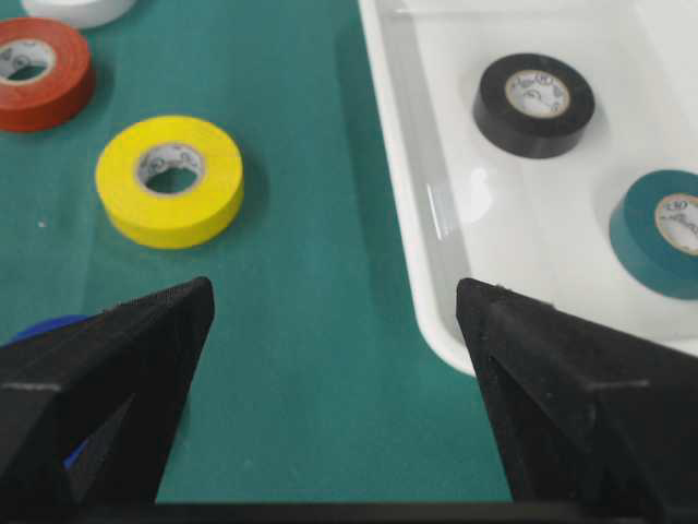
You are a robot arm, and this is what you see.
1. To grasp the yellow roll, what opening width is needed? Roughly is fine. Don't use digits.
Seventy-three millimetres.
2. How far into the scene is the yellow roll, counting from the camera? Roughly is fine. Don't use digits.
Three hundred fifty-one millimetres.
